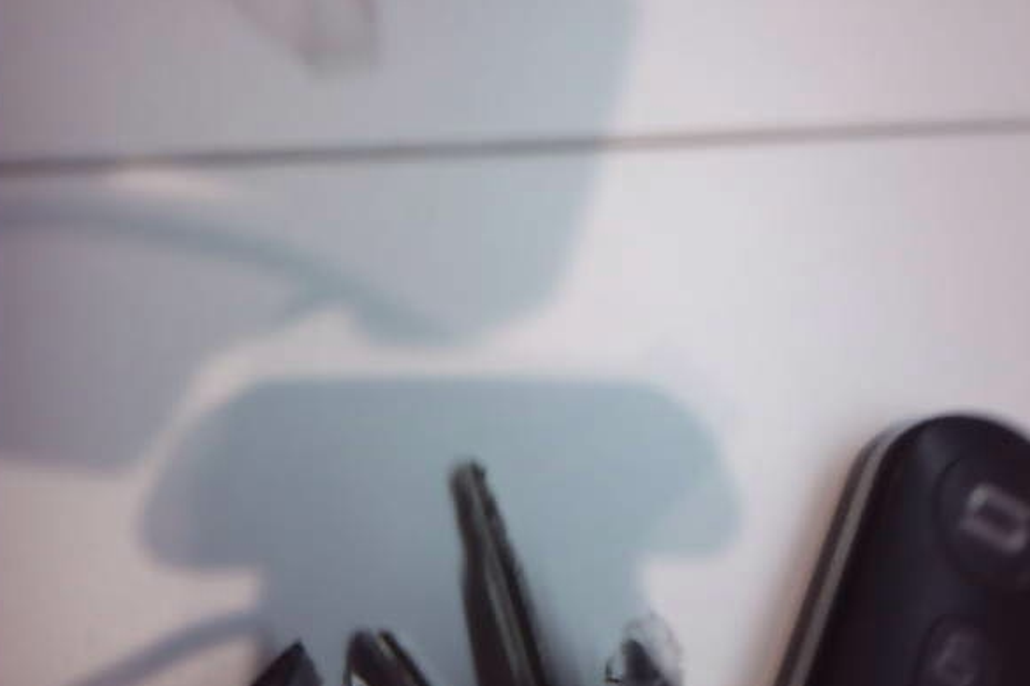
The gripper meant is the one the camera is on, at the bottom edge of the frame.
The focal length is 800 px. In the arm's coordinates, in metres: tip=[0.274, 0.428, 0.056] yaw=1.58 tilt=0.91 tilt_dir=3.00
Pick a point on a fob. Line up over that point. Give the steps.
Fob: at (930, 653)
Where the gripper would land: (460, 651)
Error right in the picture ≈ 0.062 m
Error up in the picture ≈ 0.001 m
Picture right, in the arm's axes = (cos(yaw), sin(yaw)) = (cos(1.58), sin(1.58)) = (-0.009, 1.000)
Picture up, in the arm's axes = (-sin(yaw), cos(yaw)) = (-1.000, -0.009)
Move = error right × picture right + error up × picture up = 0.062 × (-0.009, 1.000) + 0.001 × (-1.000, -0.009) = (-0.002, 0.062) m
New position = tip + move = (0.274, 0.428) + (-0.002, 0.062) = (0.272, 0.490) m
Distance to move = √((-0.002)² + 0.062²) = 0.062 m
Lined up to begin with (within 0.02 m)? 0.062 ≥ 0.02, so no
